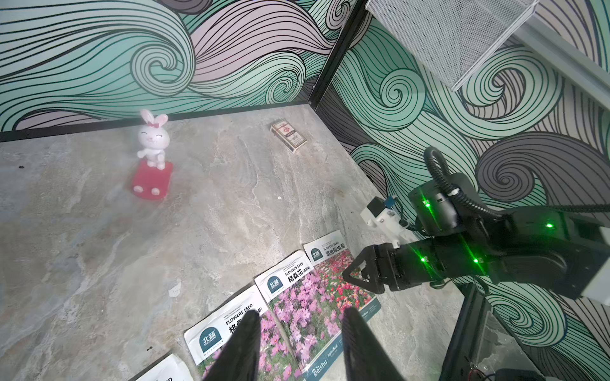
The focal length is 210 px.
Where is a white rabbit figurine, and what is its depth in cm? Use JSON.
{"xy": [153, 137], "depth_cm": 32.9}
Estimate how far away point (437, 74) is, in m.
0.442
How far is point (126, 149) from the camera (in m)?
0.381
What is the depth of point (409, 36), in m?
0.461
